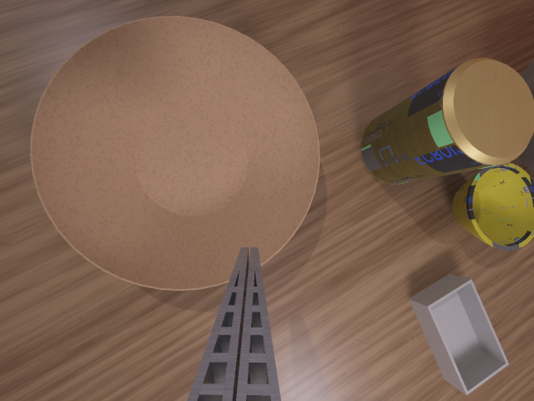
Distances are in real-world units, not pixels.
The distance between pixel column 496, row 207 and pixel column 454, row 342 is 15 cm.
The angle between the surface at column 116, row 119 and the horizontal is 36 deg.
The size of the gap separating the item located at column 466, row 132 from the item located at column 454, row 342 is 11 cm.
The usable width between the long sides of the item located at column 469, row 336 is 5 cm.
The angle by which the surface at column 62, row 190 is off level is 46 deg.
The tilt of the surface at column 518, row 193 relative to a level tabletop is 64 deg.
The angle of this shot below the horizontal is 79 deg.
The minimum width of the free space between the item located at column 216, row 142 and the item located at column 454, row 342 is 15 cm.
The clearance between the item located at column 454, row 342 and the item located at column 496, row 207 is 4 cm.
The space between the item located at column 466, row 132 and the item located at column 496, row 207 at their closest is 3 cm.
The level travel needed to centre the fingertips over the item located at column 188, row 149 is 8 cm.
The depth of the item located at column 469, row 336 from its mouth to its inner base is 2 cm.
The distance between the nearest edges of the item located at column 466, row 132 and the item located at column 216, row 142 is 6 cm.
